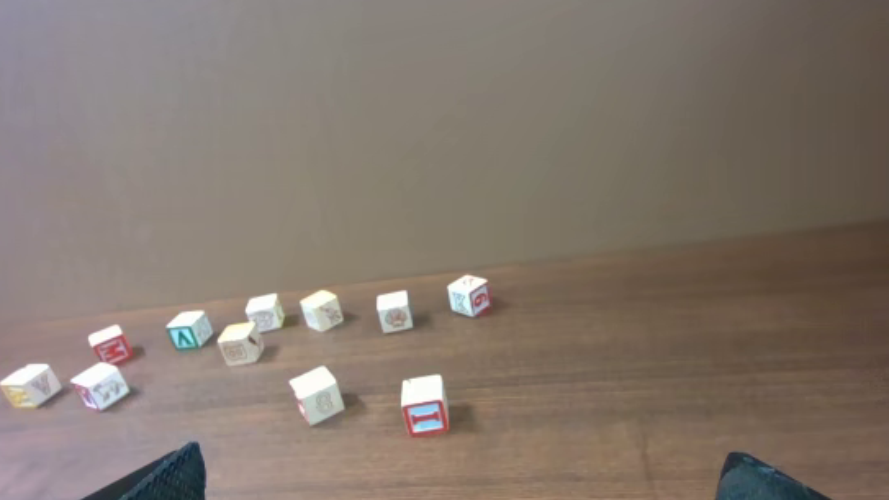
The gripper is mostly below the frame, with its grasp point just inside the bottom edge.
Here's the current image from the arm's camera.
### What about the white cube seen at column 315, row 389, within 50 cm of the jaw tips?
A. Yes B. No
A

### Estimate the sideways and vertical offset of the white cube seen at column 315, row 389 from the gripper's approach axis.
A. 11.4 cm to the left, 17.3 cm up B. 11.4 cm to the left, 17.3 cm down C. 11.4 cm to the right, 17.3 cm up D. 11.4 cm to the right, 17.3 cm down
B

